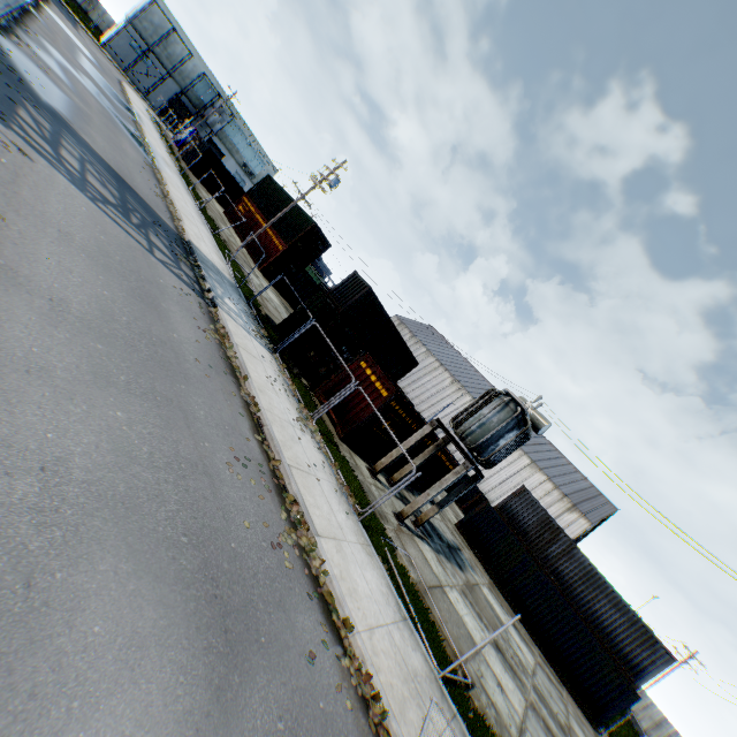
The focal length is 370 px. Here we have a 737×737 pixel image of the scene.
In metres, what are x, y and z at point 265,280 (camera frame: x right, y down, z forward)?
(-8.16, -6.97, 29.17)

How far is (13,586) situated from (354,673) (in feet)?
16.6

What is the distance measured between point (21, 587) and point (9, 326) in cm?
338

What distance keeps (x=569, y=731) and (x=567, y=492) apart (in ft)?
132

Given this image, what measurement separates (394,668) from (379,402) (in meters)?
9.02

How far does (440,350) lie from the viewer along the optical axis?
71625 mm

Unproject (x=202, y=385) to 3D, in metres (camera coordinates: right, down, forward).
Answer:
(-3.70, 0.37, 8.19)

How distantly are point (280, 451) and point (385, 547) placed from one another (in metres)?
4.47

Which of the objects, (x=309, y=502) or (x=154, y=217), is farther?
(x=154, y=217)

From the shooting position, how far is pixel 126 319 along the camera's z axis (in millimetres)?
7301

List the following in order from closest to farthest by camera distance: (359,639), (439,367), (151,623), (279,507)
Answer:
(151,623) < (359,639) < (279,507) < (439,367)

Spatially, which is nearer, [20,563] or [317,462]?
[20,563]

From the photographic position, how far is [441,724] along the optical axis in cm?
676

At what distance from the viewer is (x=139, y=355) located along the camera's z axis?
22.5ft

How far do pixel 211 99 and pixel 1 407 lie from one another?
71364mm

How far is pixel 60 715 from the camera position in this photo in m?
2.71

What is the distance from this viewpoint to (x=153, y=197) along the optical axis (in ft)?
53.9

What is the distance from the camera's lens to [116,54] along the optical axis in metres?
49.2

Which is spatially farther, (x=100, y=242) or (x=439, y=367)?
(x=439, y=367)

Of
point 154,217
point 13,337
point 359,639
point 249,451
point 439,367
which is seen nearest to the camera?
point 13,337

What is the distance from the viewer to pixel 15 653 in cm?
272

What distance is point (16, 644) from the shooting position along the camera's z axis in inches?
109

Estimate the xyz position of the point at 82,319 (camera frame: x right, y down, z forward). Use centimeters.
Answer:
(-474, -81, 610)
